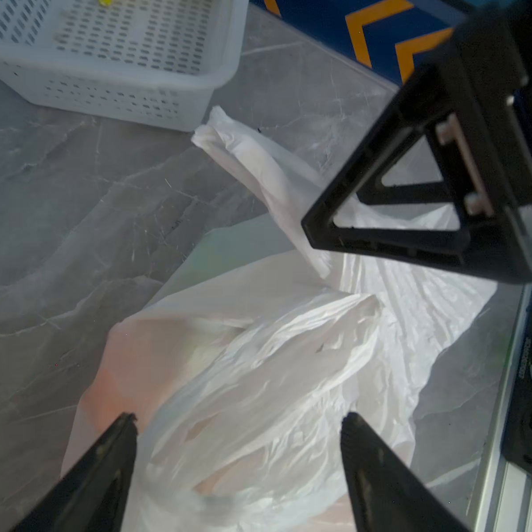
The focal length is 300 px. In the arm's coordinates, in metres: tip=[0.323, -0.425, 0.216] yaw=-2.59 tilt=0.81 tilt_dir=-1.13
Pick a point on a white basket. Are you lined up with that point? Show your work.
White basket: at (109, 80)
Where the gripper would land if lowered straight down: (214, 393)
Error right in the picture ≈ -0.090 m
Error up in the picture ≈ 0.223 m
Picture right, in the arm's axes = (cos(yaw), sin(yaw)) = (cos(-2.59), sin(-2.59)) = (-0.852, -0.524)
Picture up, in the arm's axes = (-sin(yaw), cos(yaw)) = (0.524, -0.852)
Move = error right · picture right + error up · picture up = -0.090 · (-0.852, -0.524) + 0.223 · (0.524, -0.852) = (0.194, -0.143) m
Goal = tip + move = (0.323, -0.425) + (0.194, -0.143) = (0.517, -0.568) m
Distance to move = √(0.194² + (-0.143)²) = 0.241 m
Lined up (within 0.02 m)? 0.241 ≥ 0.02, so no
